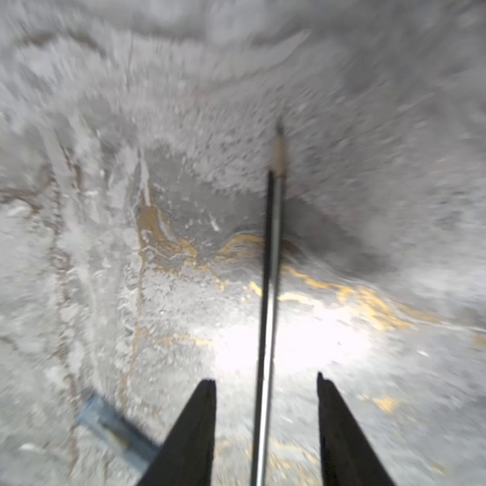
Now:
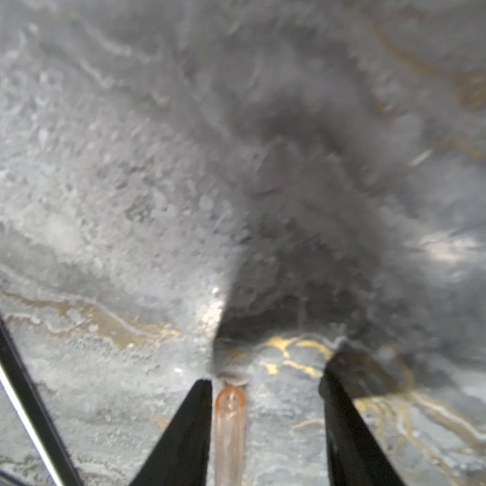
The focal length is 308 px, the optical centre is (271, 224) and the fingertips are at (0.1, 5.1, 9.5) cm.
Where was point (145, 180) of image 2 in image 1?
[462, 200]
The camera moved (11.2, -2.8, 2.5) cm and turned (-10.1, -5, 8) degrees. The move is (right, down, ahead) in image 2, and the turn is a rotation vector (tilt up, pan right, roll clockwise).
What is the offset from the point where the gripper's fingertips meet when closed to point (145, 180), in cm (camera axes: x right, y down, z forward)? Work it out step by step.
Same point in image 1: (462, 200)
Lens distortion: small
Corrected for the turn = (462, 200) rotated by (10.1, 5, -8) degrees = (500, 109)
Parallax in x = 500 - 145 = 355 px
Pixels from centre = 500 - 271 = 229 px
Depth = (focal length * move right - pixels from centre * move ahead) / parallax = (308 * 11.2 - 229 * 2.5) / 355 = (3449.6 - 572.5) / 355 = 2877.1 / 355 = 8.1 cm
Right of the camera = (x - centre x) * depth / focal length = (145 - 271) * 8.1 / 308 = -3.3 cm
Down from the camera = (y - centre y) * depth / focal length = (180 - 224) * 8.1 / 308 = -1.2 cm
Offset = (right, down, depth) - fingertips = (-3.3, -1.2, 8.1) - (0.1, 5.1, 9.5) = (-3.4, -6.3, -1.4) cm
Between the fingers? no
